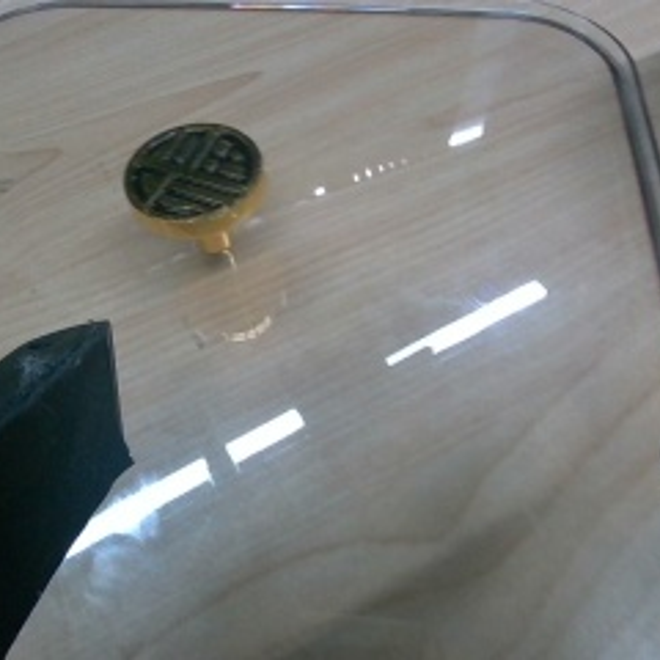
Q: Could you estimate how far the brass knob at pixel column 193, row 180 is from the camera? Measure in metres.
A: I'd say 0.138 m.
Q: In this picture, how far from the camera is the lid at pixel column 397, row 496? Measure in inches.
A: Looks like 5.2 in.
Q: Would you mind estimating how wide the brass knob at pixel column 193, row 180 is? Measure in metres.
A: It measures about 0.033 m.
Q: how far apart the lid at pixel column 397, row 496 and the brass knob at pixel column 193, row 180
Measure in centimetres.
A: My estimate is 8.6 cm.
